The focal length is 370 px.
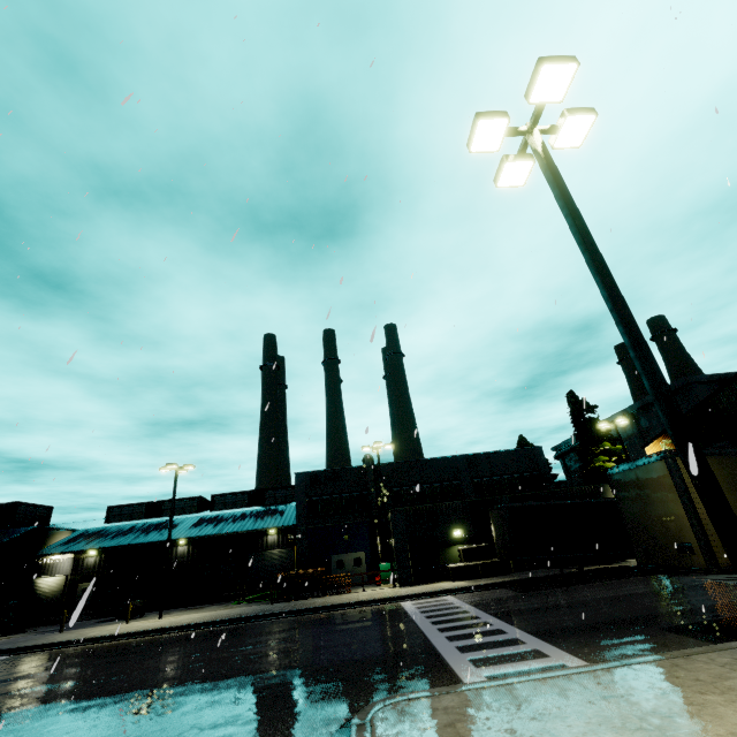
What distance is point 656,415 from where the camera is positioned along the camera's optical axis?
46500 mm

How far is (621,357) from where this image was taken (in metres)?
59.8

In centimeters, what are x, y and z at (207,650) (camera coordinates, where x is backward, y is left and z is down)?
(-1452, 633, 1109)

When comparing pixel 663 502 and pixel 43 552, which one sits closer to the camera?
pixel 663 502

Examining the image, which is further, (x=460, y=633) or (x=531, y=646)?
(x=460, y=633)

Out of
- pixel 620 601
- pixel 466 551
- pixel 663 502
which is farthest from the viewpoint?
pixel 466 551

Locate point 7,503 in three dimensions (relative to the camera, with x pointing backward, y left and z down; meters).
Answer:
(-35.78, 35.05, 13.14)

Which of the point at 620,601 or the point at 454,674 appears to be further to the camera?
the point at 620,601

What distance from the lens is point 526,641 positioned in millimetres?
10383

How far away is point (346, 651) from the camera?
1180 cm

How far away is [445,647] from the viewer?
10.8m

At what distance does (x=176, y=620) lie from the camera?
74.4ft

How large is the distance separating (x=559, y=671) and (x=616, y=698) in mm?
1456

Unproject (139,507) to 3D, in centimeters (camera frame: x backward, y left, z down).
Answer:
(-4400, 2729, 1657)

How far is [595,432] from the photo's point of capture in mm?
34031

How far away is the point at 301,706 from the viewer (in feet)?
25.8

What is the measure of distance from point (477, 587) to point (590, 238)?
21.3m

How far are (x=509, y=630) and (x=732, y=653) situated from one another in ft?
20.0

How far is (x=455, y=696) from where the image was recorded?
6.71 metres

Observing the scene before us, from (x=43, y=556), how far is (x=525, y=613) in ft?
135

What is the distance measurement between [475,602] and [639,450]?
45186 millimetres

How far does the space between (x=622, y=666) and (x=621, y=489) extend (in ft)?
17.8

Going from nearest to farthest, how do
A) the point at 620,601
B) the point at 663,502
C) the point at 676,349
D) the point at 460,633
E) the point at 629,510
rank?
the point at 663,502
the point at 629,510
the point at 460,633
the point at 620,601
the point at 676,349
